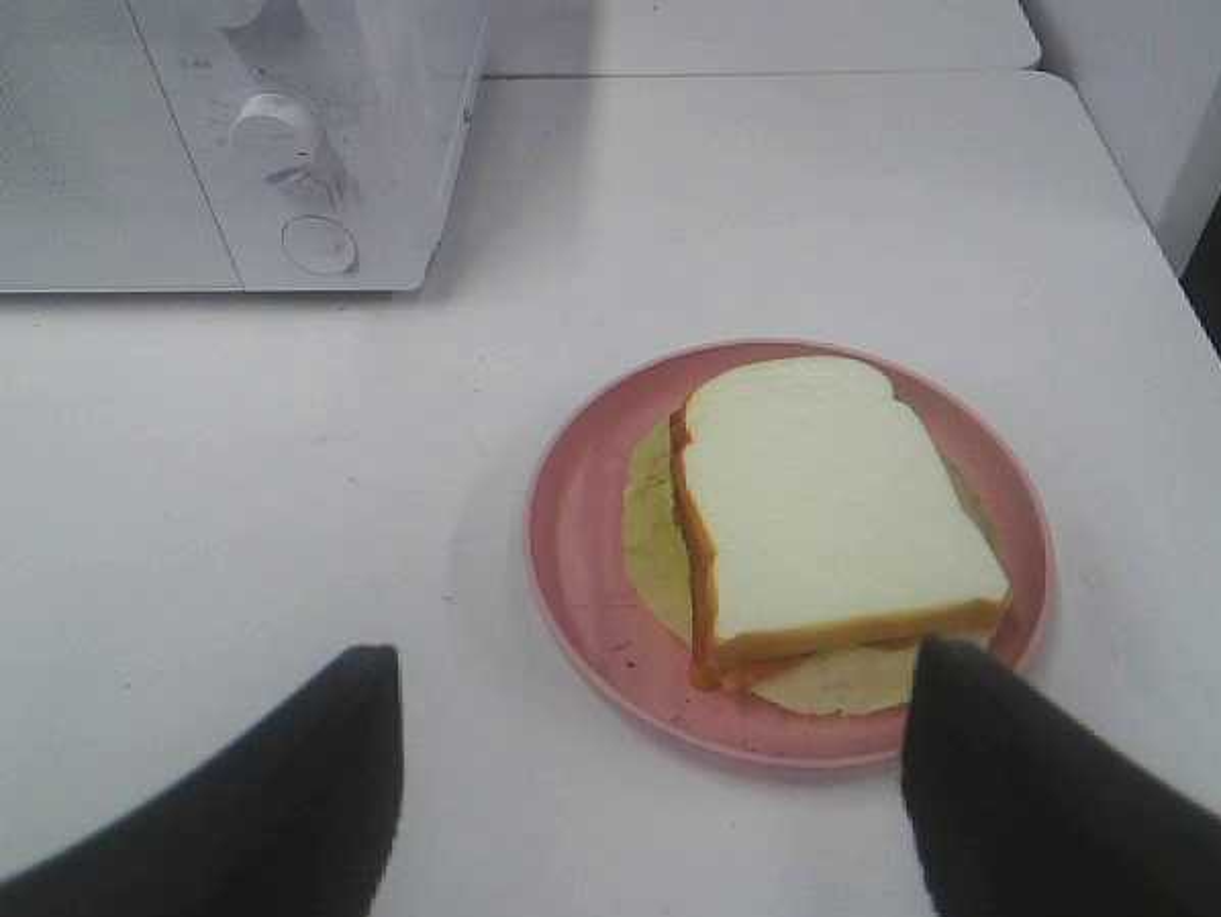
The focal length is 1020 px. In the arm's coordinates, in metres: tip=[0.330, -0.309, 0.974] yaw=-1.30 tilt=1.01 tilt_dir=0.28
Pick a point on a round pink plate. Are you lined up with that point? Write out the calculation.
Round pink plate: at (576, 566)
Where the gripper would land, going straight down: below the image
Error right in the image ≈ -0.026 m
Error up in the image ≈ 0.163 m
Image right, in the arm's axes = (cos(yaw), sin(yaw)) = (cos(-1.30), sin(-1.30)) = (0.267, -0.964)
Image up, in the arm's axes = (-sin(yaw), cos(yaw)) = (0.964, 0.267)
Move = error right · image right + error up · image up = -0.026 · (0.267, -0.964) + 0.163 · (0.964, 0.267) = (0.150, 0.069) m
Target = tip + move = (0.330, -0.309) + (0.150, 0.069) = (0.480, -0.240) m
Distance to move = √(0.150² + 0.069²) = 0.165 m
Lined up (within 0.02 m)? 0.165 ≥ 0.02, so no
